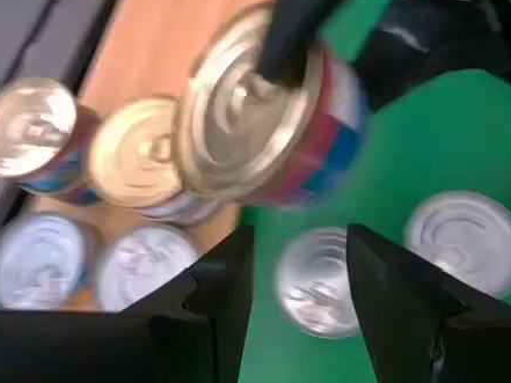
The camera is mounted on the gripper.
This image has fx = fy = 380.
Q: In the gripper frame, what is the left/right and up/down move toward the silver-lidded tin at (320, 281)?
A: right by 3.2 cm / down by 12.5 cm
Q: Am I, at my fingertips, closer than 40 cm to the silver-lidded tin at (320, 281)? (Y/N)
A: Y
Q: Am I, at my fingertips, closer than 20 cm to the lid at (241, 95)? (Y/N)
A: Y
